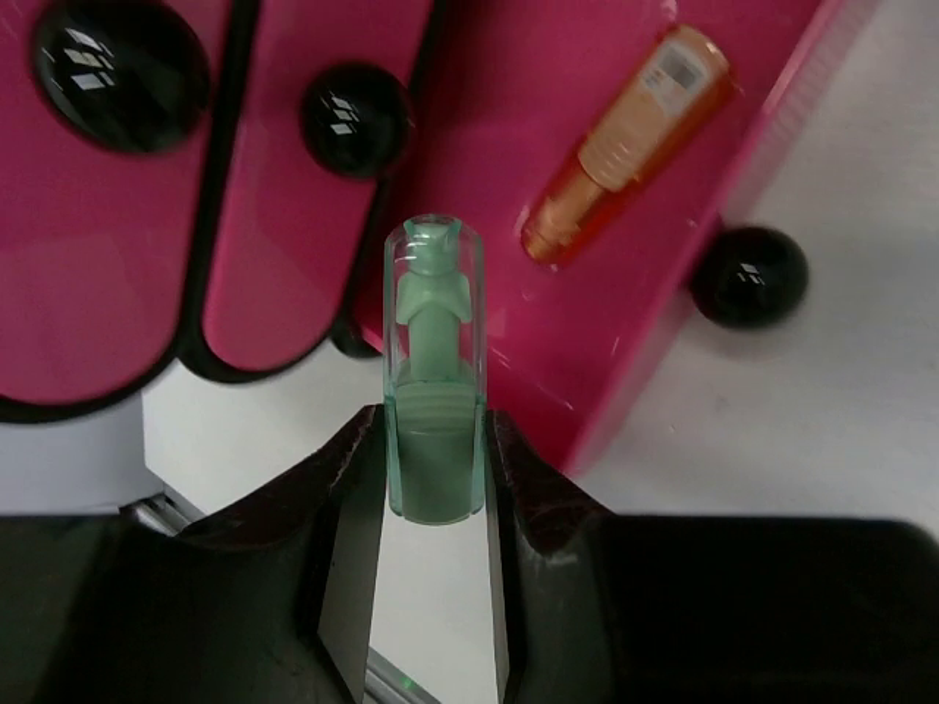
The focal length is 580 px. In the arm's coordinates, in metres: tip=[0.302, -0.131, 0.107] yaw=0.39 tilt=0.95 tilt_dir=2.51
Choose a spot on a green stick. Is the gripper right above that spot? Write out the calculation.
Green stick: pixel (433, 367)
Going straight down, the gripper lands at: (437, 422)
Offset right in the picture ≈ 0.008 m
Offset up in the picture ≈ 0.016 m
Picture right, in the arm's axes = (cos(yaw), sin(yaw)) = (cos(0.39), sin(0.39)) = (0.925, 0.380)
Picture up, in the arm's axes = (-sin(yaw), cos(yaw)) = (-0.380, 0.925)
Move = offset right · picture right + offset up · picture up = 0.008 · (0.925, 0.380) + 0.016 · (-0.380, 0.925) = (0.001, 0.018) m
Goal = tip + move = (0.302, -0.131) + (0.001, 0.018) = (0.303, -0.113) m
Distance to move = √(0.001² + 0.018²) = 0.018 m
Lined up (within 0.02 m)? 0.018 < 0.02, so yes
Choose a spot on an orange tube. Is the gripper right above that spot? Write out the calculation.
Orange tube: pixel (622, 147)
Going straight down, the gripper lands at: (437, 422)
Offset right in the picture ≈ 0.022 m
Offset up in the picture ≈ 0.077 m
Picture right, in the arm's axes = (cos(yaw), sin(yaw)) = (cos(0.39), sin(0.39)) = (0.925, 0.380)
Picture up, in the arm's axes = (-sin(yaw), cos(yaw)) = (-0.380, 0.925)
Move = offset right · picture right + offset up · picture up = 0.022 · (0.925, 0.380) + 0.077 · (-0.380, 0.925) = (-0.009, 0.080) m
Goal = tip + move = (0.302, -0.131) + (-0.009, 0.080) = (0.293, -0.051) m
Distance to move = √((-0.009)² + 0.080²) = 0.081 m
Lined up (within 0.02 m)? 0.081 ≥ 0.02, so no
